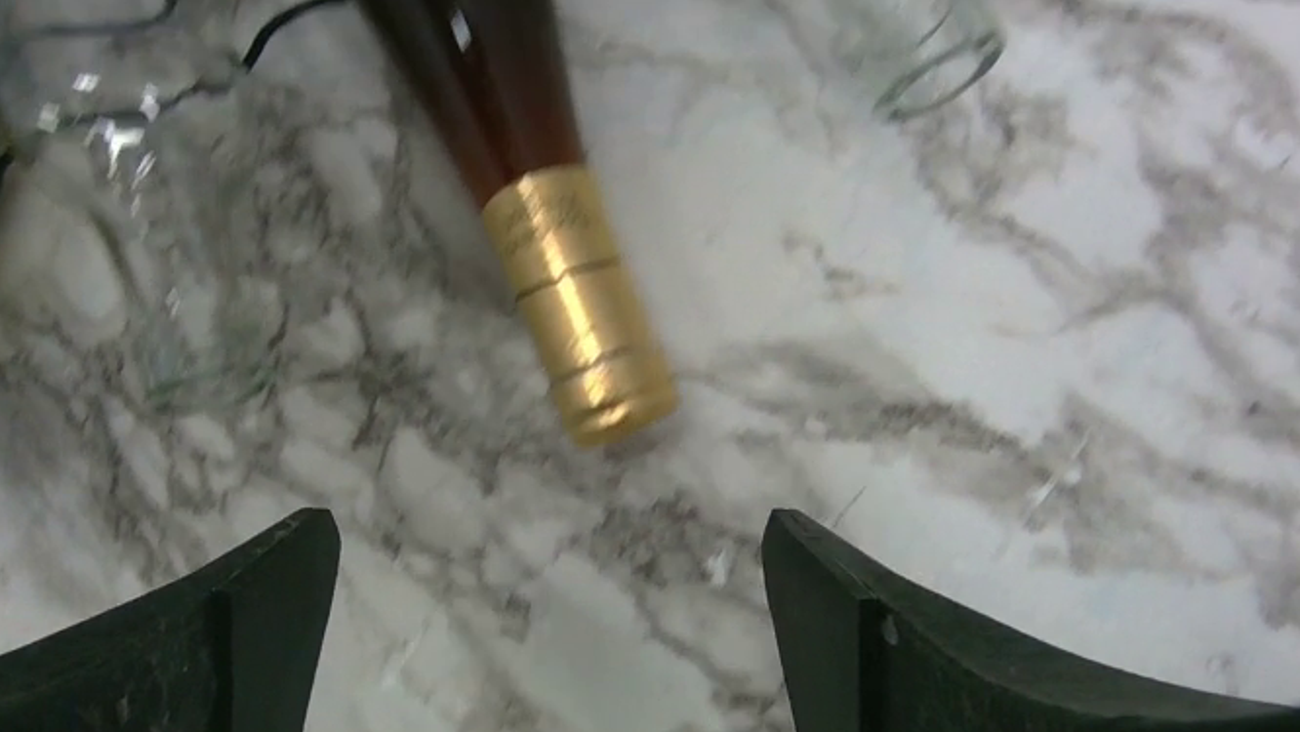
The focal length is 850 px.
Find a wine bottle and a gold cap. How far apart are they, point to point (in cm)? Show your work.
Wine bottle: at (453, 0), depth ≈ 20.1 cm
Gold cap: at (615, 397), depth ≈ 19.3 cm
Offset across the image ≈ 10.2 cm
Depth offset = 20.1 - 19.3 = 0.8 cm
Total distance = √(offset across the image² + depth offset²) = √(10.2² + 0.8²) = 10.2 cm
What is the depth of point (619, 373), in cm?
19.3
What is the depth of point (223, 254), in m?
0.263
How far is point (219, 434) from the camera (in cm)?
25.9
